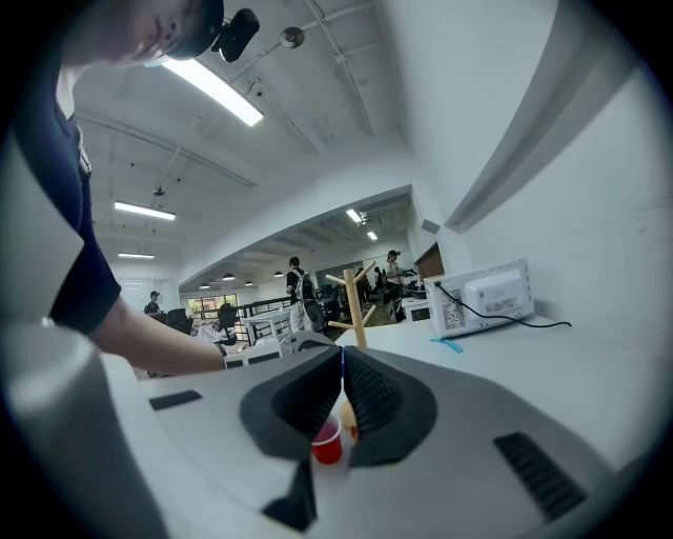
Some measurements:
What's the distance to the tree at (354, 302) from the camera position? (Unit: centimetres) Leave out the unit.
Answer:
32
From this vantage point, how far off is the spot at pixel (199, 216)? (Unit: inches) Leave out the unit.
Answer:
133
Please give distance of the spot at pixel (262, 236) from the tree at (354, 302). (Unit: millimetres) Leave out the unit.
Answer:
2901
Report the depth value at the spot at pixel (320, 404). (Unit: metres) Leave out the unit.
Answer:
0.08
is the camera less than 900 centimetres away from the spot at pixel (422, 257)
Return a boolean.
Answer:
true
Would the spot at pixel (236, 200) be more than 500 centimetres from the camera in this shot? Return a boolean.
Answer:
false
